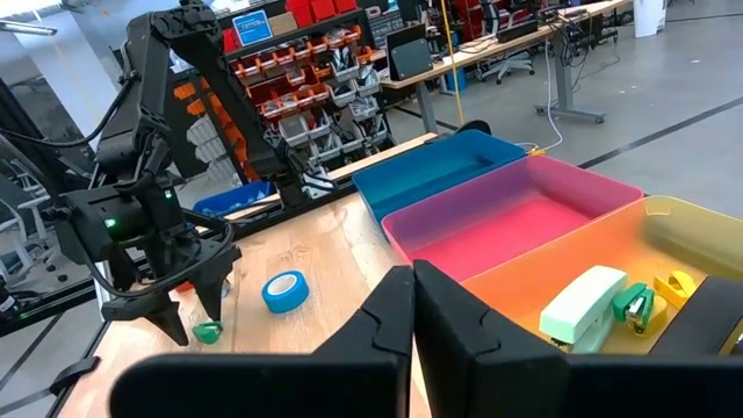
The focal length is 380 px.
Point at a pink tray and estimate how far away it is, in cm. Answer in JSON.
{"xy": [489, 220], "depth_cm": 55.6}
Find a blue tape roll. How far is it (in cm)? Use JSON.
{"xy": [285, 292], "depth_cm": 50.9}
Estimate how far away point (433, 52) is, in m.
2.43
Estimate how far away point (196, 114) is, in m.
2.68
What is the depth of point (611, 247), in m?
0.40
